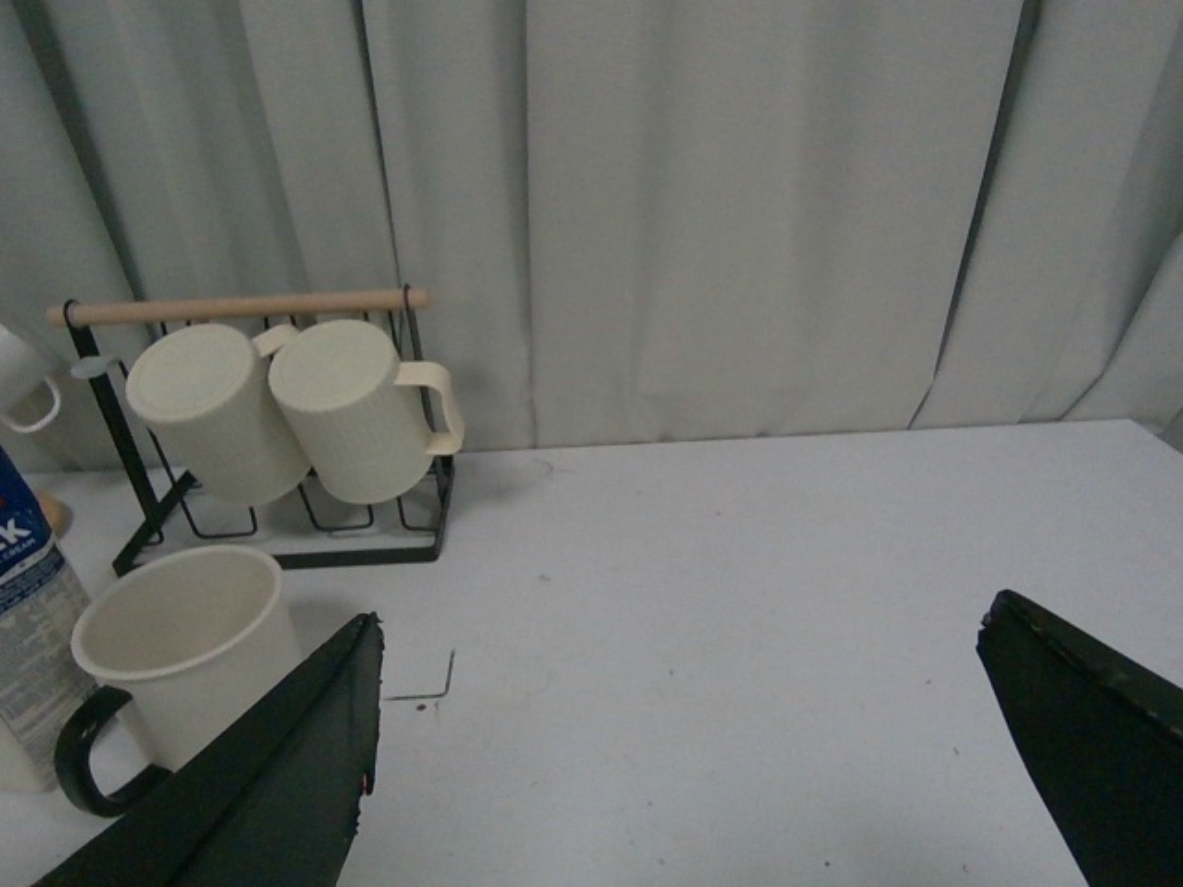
I'd like to know the width of the cup at (346,396).
A: 94 millimeters
B: 162 millimeters
C: 54 millimeters
=> A
